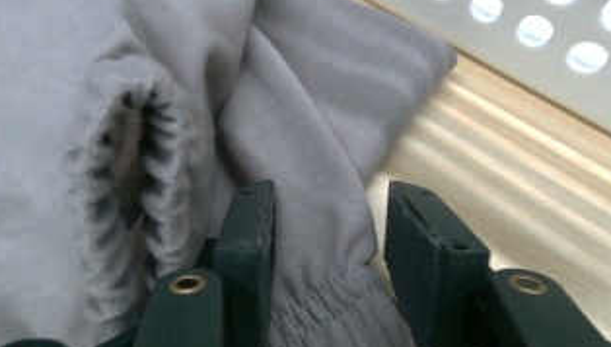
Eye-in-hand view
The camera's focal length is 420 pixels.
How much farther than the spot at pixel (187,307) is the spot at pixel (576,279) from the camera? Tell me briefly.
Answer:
Roughly 53 millimeters farther from the camera.
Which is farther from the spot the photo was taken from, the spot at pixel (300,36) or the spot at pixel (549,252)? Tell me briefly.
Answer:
The spot at pixel (300,36), it's more distant.
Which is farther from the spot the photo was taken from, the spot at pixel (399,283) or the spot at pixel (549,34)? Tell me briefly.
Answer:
The farther one is the spot at pixel (549,34).
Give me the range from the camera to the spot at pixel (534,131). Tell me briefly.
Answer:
Maybe 133 millimeters.
